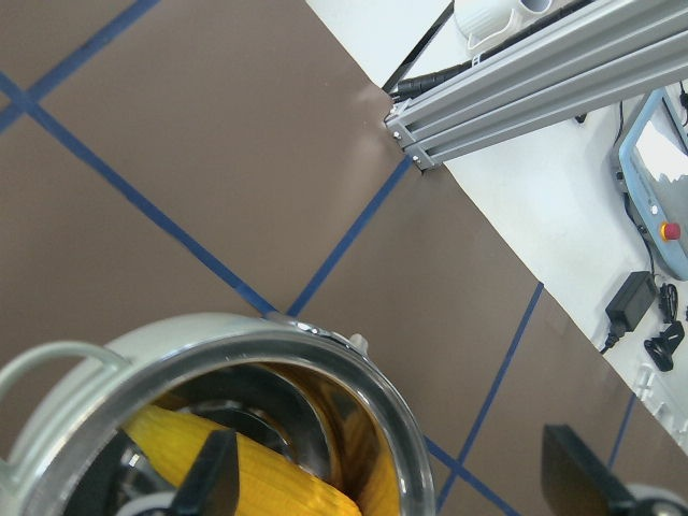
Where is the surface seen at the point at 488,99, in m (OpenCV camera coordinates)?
(0.111, -0.125, 0.394)

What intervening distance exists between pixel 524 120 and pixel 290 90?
7.84 inches

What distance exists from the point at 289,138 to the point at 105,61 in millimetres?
150

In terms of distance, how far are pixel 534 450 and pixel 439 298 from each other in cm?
22.4

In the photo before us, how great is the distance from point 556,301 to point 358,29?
1.285ft

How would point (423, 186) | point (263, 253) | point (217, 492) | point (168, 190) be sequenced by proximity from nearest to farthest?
point (217, 492) → point (168, 190) → point (263, 253) → point (423, 186)

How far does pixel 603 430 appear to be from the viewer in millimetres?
640

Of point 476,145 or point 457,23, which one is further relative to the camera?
point 457,23

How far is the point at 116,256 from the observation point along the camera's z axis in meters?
0.358

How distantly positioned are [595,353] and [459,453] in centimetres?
25.6

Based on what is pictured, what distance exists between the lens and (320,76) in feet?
1.496

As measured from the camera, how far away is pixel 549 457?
140mm

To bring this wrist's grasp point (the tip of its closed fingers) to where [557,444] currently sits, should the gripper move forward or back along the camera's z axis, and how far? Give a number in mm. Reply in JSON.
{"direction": "back", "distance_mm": 26}

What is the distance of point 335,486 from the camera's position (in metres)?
0.365

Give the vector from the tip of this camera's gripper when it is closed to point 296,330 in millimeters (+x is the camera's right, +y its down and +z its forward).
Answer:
(-42, -16, 125)

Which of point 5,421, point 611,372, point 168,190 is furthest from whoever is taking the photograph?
point 611,372

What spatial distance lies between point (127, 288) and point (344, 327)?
0.185 m

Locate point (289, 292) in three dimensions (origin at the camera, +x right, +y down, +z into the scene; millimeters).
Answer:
(-50, 31, 425)

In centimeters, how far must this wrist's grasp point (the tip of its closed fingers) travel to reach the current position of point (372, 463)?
19.9

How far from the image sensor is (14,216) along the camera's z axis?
1.074 ft

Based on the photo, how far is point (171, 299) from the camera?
376 millimetres

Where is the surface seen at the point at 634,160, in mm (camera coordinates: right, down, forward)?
(443, -149, 769)

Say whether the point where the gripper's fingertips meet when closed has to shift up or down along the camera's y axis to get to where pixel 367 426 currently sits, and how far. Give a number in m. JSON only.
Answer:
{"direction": "down", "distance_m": 0.054}

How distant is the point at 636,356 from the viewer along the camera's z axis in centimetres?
71.7

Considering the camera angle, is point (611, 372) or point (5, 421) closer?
point (5, 421)

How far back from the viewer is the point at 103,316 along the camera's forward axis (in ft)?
1.151
